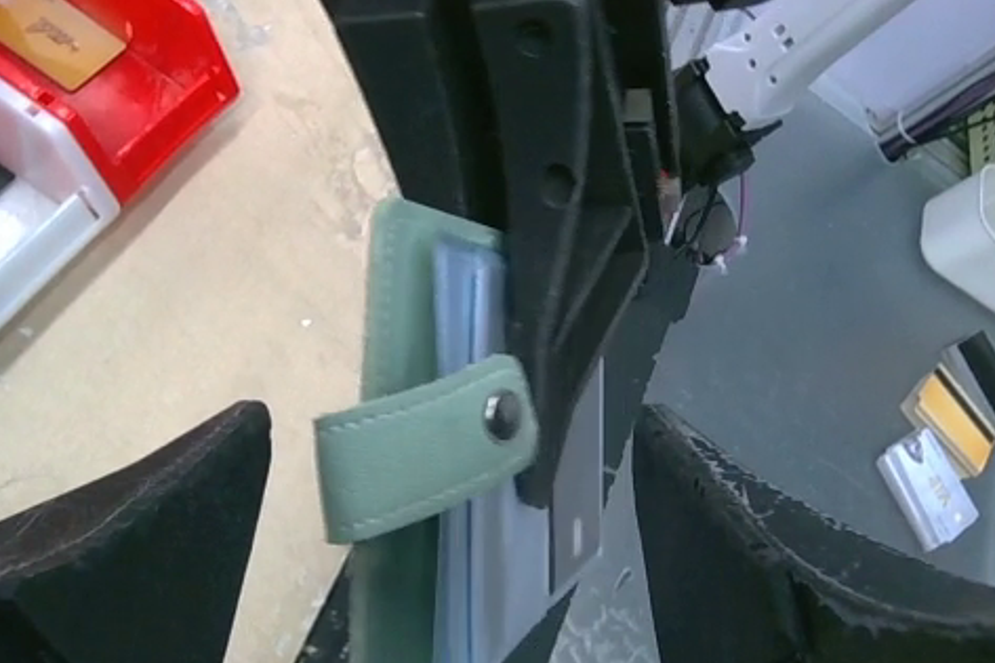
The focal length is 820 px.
How far is the strap located at (400, 457) from where the fingertips are, in cm? 1.3 cm, roughly.
